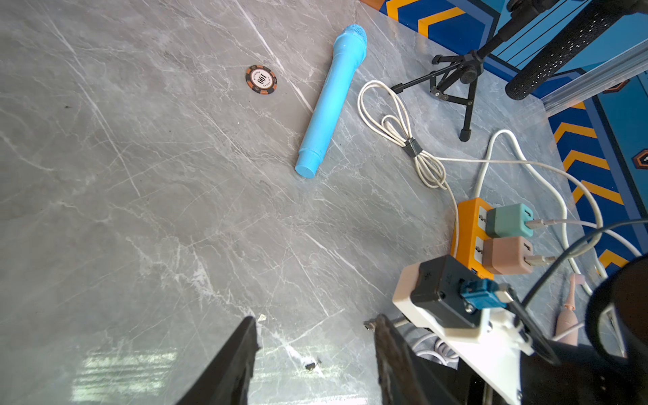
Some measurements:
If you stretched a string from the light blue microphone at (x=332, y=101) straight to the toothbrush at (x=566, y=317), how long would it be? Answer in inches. 20.0 in
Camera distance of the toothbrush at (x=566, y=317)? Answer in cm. 38.0 cm
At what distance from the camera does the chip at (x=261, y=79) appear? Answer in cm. 29.1 cm
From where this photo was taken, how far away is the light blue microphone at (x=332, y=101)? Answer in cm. 28.8 cm
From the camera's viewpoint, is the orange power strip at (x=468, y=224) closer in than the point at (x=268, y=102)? no
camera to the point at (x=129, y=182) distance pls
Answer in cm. 21.0 cm
